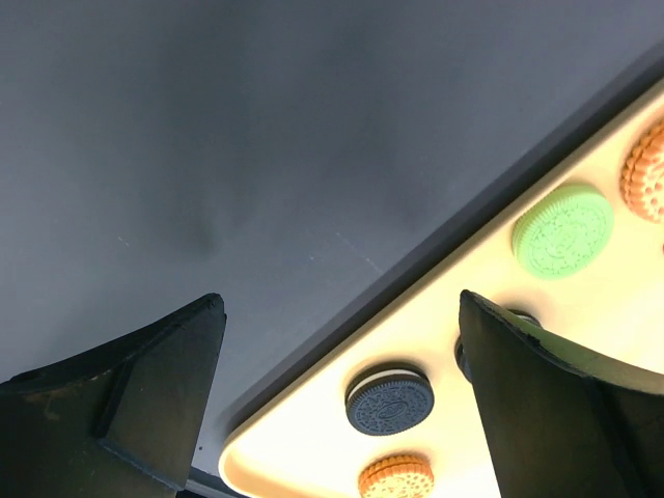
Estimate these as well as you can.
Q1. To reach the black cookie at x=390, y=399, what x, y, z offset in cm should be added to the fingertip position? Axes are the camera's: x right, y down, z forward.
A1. (2.6, 5.6, 5.4)

